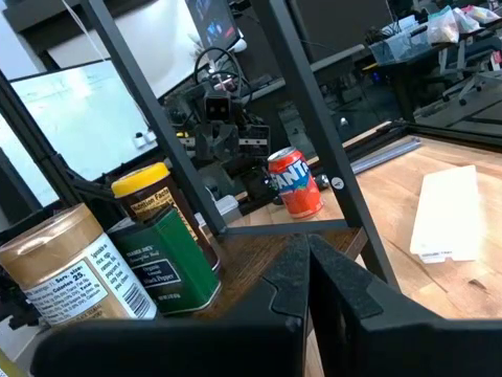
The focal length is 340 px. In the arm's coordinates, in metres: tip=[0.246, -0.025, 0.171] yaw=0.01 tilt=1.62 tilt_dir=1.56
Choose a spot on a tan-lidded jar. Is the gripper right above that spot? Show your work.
Tan-lidded jar: at (65, 267)
Going straight down, the gripper lands: below the image
Error right in the image: about -0.145 m
Error up in the image: about 0.077 m
Image right, in the arm's axes = (cos(yaw), sin(yaw)) = (cos(0.01), sin(0.01)) = (1.000, 0.010)
Image up, in the arm's axes = (-sin(yaw), cos(yaw)) = (-0.010, 1.000)
Move = error right * image right + error up * image up = -0.145 * (1.000, 0.010) + 0.077 * (-0.010, 1.000) = (-0.146, 0.076) m
Target = tip + move = (0.246, -0.025) + (-0.146, 0.076) = (0.100, 0.051) m
Distance to move = sqrt((-0.146)^2 + 0.076^2) = 0.165 m
Lined up (within 0.02 m)? 0.165 >= 0.02, so no
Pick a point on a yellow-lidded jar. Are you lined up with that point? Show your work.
Yellow-lidded jar: at (144, 181)
Going straight down, the gripper lands: below the image
Error right in the image: about -0.117 m
Error up in the image: about 0.164 m
Image right, in the arm's axes = (cos(yaw), sin(yaw)) = (cos(0.01), sin(0.01)) = (1.000, 0.010)
Image up, in the arm's axes = (-sin(yaw), cos(yaw)) = (-0.010, 1.000)
Move = error right * image right + error up * image up = -0.117 * (1.000, 0.010) + 0.164 * (-0.010, 1.000) = (-0.119, 0.163) m
Target = tip + move = (0.246, -0.025) + (-0.119, 0.163) = (0.127, 0.138) m
Distance to move = sqrt((-0.119)^2 + 0.163^2) = 0.202 m
Lined up (within 0.02 m)? 0.202 >= 0.02, so no
